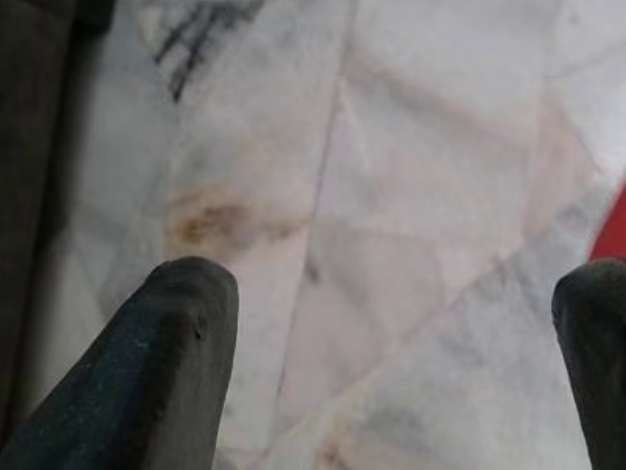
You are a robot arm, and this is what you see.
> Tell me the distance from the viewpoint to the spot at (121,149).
about 0.982 meters
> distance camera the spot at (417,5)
about 0.757 meters
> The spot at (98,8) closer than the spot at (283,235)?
no
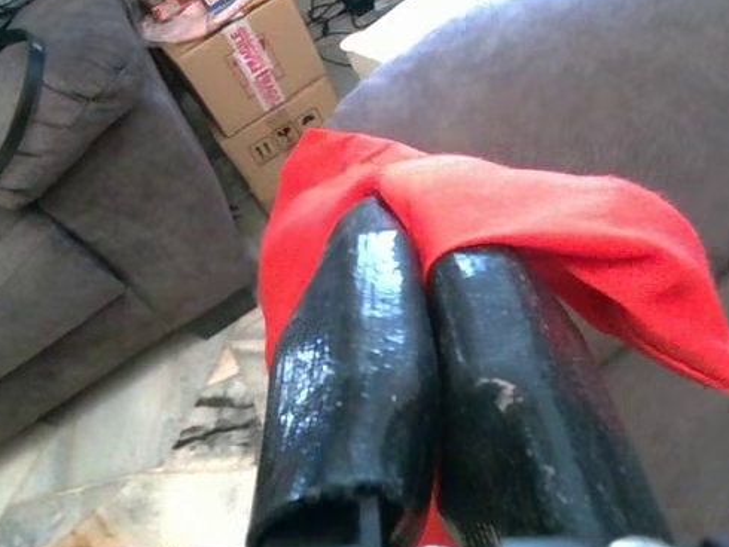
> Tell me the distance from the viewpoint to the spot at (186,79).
about 0.990 meters
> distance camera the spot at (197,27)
about 0.957 meters
